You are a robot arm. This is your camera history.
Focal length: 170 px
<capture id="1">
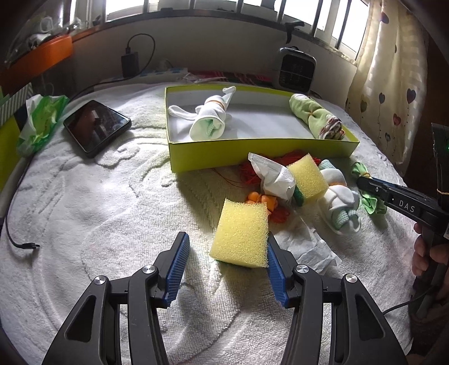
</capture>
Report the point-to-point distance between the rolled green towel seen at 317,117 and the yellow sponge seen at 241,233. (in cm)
~22.6 cm
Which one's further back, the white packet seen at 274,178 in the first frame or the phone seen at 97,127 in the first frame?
the phone
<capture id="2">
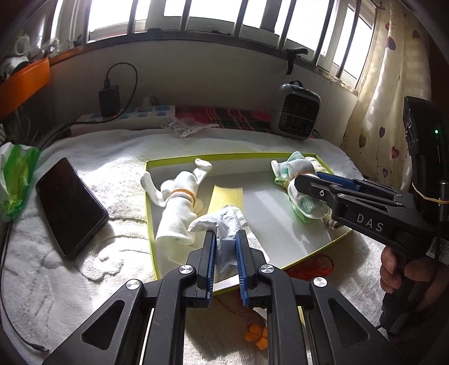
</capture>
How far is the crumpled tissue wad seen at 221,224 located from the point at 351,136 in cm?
~69.5 cm
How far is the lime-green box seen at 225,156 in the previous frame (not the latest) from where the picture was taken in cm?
~15.7 cm
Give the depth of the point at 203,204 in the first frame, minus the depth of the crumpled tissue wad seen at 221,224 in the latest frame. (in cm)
2.7 cm
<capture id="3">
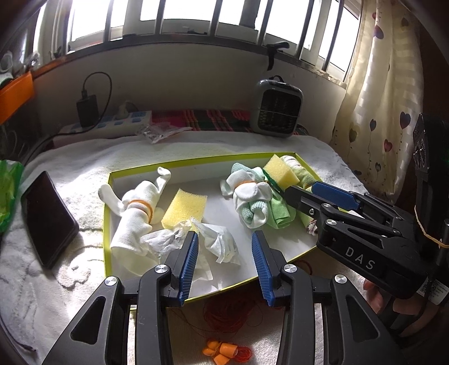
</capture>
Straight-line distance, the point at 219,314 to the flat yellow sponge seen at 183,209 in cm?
~9.8 cm
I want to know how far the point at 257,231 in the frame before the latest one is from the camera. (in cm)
~18.4 cm
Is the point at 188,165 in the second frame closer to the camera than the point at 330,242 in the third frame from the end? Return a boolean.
false
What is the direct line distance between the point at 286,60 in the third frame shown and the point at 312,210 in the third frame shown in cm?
~50.3 cm
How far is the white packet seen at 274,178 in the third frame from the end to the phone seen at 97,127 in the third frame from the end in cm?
~23.3 cm
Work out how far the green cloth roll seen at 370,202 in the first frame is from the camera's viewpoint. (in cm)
~16.4 cm
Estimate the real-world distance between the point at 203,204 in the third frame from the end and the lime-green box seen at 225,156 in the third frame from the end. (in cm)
~4.8 cm
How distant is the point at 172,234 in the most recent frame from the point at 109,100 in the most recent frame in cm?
~42.4 cm
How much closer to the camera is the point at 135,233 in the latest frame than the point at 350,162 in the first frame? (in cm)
9.8 cm
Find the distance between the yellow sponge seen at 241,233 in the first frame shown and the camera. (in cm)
~10.5 cm
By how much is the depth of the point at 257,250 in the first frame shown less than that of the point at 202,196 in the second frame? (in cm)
10.5 cm
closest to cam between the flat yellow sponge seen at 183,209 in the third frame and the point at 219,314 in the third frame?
the point at 219,314 in the third frame
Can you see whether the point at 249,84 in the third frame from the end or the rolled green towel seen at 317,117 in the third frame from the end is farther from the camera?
the point at 249,84 in the third frame from the end
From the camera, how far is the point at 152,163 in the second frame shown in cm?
~18.6 cm
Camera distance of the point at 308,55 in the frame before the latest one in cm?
~39.2 cm
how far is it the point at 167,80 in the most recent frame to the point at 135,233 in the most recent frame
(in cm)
~40.3 cm
